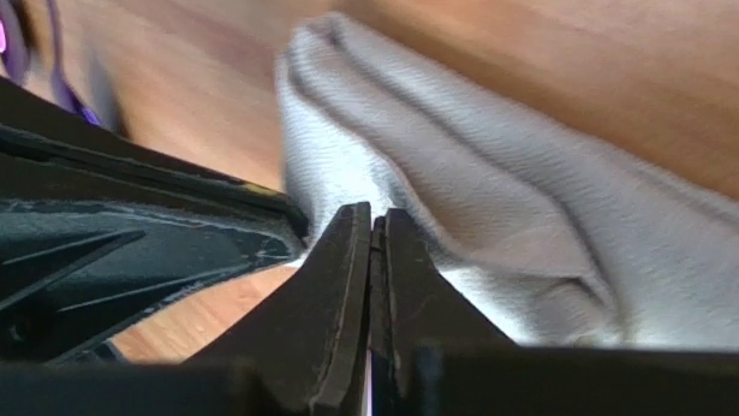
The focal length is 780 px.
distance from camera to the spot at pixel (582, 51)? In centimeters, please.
13.5

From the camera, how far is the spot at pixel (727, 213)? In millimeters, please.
127

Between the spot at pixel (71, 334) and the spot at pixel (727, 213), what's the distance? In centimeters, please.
15.1

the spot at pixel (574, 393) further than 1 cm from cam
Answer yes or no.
Yes

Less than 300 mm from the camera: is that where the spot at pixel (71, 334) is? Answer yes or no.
Yes

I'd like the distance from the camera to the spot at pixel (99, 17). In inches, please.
11.4

